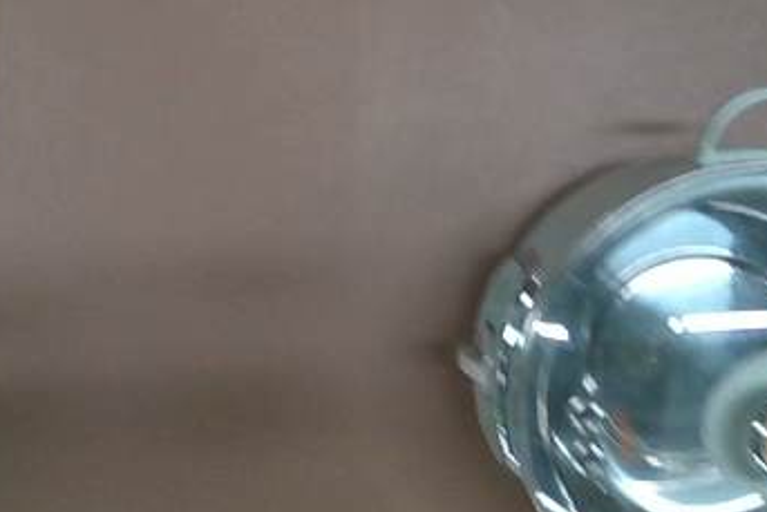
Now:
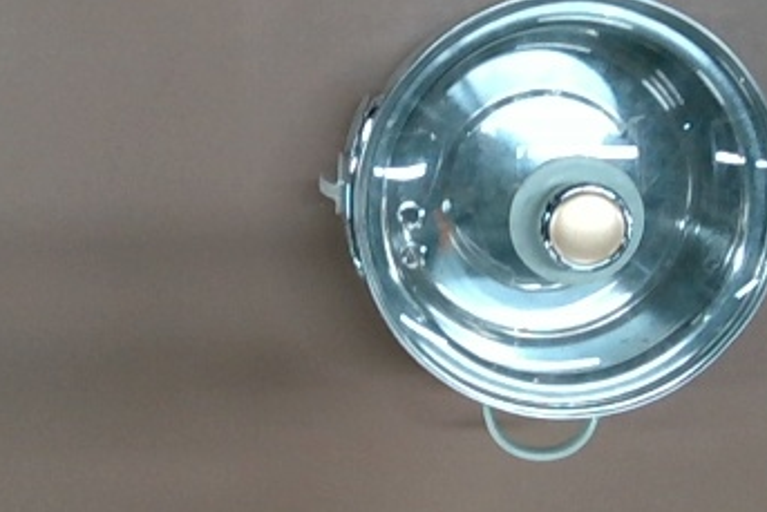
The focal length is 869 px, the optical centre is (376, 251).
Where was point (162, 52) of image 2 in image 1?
[269, 201]
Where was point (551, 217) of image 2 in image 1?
[763, 430]
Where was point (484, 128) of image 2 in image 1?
[630, 292]
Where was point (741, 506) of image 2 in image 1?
out of view
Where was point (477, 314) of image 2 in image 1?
[635, 508]
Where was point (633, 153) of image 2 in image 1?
out of view
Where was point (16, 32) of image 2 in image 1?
[110, 177]
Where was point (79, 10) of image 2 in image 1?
[180, 154]
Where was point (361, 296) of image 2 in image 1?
[482, 468]
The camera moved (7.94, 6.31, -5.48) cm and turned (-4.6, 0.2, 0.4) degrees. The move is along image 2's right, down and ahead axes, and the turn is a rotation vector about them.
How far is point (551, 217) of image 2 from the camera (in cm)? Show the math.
Match in image 1: (763, 430)
Lens distortion: small
With the camera's turn undone = (763, 430) rotated by (4.6, -0.2, -0.4) degrees = (755, 355)
Disparity in x = 755 - 551 = 204 px
Pixels from centre = 755 - 376 = 379 px
Depth = (focal length * move right - pixels from centre * move ahead) / disparity = (869 * 7.94 - 379 * (-5.48)) / 204 = (6899.86 - (-2076.92)) / 204 = 8976.78 / 204 = 44.0 cm
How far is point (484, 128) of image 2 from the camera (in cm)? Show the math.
Match in image 1: (630, 292)
Lens distortion: small
With the camera's turn undone = (630, 292) rotated by (4.6, -0.2, -0.4) degrees = (627, 220)
Disparity in x = 627 - 484 = 143 px
Pixels from centre = 627 - 376 = 251 px
Depth = (focal length * move right - pixels from centre * move ahead) / disparity = (869 * 7.94 - 251 * (-5.48)) / 143 = (6899.86 - (-1375.48)) / 143 = 8275.34 / 143 = 57.9 cm
